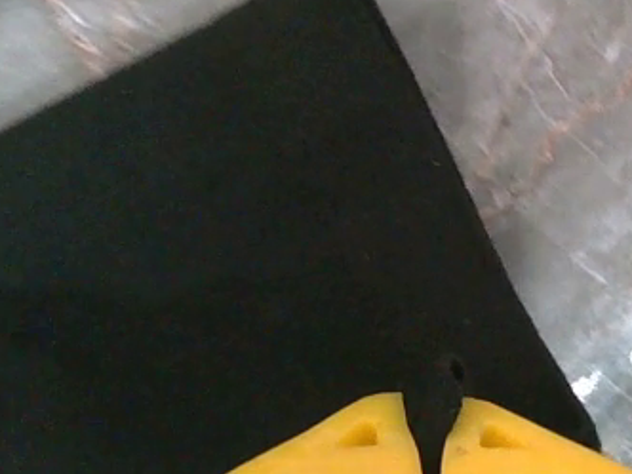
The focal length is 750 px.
Prompt: How far off is point (x=88, y=341) from the t-shirt near (x=164, y=280)?
Response: 1.8cm.

Prompt: Point (x=19, y=360): more than 20cm from the lens or not?
a. Yes
b. No
Response: b

Prompt: Let me know the depth of the t-shirt near (x=164, y=280).
a. 9.0cm
b. 5.8cm
c. 3.8cm
d. 13.9cm
Response: d

